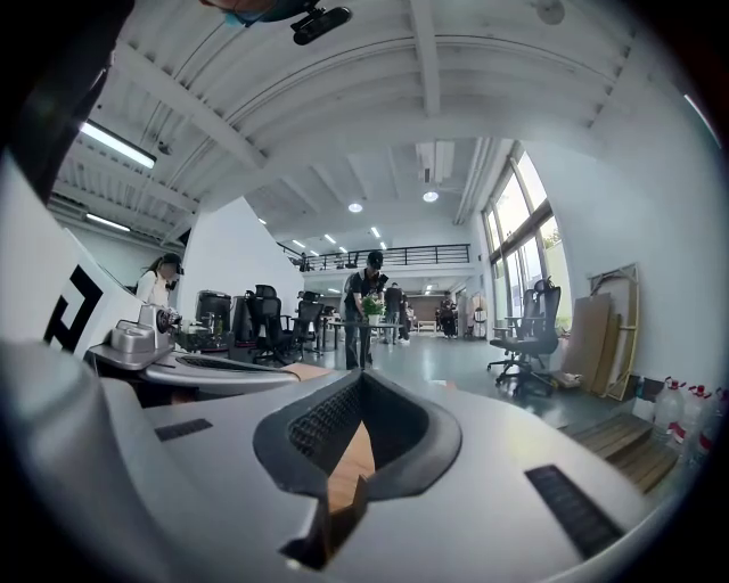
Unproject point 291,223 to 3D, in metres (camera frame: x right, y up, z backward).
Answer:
(-3.268, 2.844, -6.964)

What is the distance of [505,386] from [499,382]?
0.111 m

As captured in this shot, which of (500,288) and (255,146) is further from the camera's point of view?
(500,288)

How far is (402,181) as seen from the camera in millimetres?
5015

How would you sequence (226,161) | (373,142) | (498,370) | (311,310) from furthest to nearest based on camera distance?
(311,310)
(498,370)
(226,161)
(373,142)

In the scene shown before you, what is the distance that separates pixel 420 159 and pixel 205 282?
574.0cm

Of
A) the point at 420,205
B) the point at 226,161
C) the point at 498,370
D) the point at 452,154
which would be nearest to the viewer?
the point at 226,161

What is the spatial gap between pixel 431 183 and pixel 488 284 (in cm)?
362.3

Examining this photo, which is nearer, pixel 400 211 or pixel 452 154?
pixel 452 154

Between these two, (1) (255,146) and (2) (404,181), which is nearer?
(1) (255,146)

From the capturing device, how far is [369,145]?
4.191 feet

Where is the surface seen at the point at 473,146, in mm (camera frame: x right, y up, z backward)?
(2788, 3669, -3235)

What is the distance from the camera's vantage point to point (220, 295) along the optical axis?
2479mm

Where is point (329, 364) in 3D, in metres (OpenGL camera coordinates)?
(-0.545, -1.180, -2.479)

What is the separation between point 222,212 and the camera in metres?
2.565

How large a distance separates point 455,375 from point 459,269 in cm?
437.4

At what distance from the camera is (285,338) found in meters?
2.090

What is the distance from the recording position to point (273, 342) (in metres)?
1.929

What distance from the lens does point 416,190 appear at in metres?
5.330

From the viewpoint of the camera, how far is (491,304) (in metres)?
4.228

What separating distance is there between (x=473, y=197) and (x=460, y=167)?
40.64 inches

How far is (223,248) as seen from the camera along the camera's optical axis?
8.871 feet

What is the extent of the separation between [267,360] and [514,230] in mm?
5647
